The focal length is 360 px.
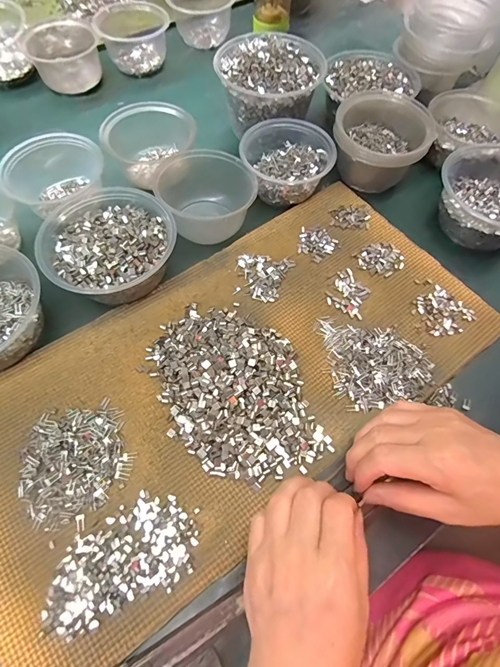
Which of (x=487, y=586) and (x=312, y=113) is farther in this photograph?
(x=312, y=113)

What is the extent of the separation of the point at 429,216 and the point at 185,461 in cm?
47.4

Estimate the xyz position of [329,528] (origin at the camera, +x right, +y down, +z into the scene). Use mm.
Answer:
(52, 128, 234)

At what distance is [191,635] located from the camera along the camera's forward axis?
249mm

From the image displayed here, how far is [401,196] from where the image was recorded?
521mm

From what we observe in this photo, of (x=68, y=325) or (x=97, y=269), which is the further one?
(x=68, y=325)

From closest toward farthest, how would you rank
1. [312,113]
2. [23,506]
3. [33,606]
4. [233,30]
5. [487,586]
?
[33,606] < [23,506] < [487,586] < [312,113] < [233,30]

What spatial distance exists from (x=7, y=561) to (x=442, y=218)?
550 millimetres

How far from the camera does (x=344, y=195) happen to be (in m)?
0.461

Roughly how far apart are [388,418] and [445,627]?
0.559 feet

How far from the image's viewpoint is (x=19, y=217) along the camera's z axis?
426mm

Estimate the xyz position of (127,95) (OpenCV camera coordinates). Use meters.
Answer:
(-0.200, -0.388, 0.581)

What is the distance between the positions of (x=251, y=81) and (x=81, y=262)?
31.9 cm

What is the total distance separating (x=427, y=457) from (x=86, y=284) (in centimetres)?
32.4

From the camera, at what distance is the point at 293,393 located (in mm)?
338

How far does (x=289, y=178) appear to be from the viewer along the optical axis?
429 millimetres

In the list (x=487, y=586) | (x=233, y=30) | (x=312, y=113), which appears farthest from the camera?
(x=233, y=30)

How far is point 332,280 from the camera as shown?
1.318 feet

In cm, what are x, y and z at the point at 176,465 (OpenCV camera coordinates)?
(-6.4, 11.5, 31.1)

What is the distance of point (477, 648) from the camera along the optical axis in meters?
0.242

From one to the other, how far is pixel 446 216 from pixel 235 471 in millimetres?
375

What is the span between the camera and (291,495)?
255 mm

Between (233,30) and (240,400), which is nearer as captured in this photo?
(240,400)
